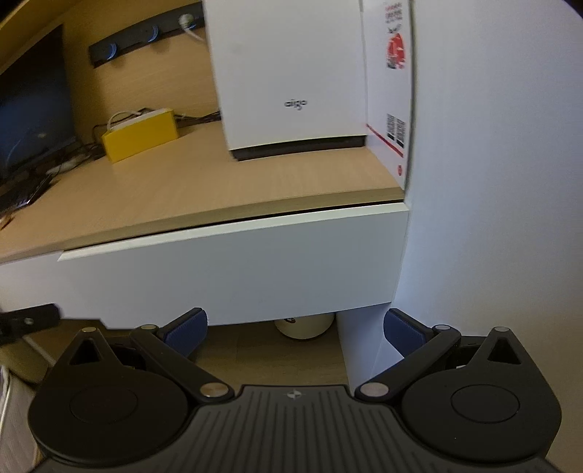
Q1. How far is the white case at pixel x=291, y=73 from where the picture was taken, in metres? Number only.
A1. 0.306

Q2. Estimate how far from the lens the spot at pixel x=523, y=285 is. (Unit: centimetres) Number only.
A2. 11.8

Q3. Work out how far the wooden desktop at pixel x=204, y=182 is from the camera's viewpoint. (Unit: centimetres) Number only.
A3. 33.7

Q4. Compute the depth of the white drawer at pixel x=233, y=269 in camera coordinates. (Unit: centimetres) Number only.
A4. 32.2

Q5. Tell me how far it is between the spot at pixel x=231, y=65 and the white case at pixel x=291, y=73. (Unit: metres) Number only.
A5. 0.082

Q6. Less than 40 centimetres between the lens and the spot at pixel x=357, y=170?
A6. Yes.

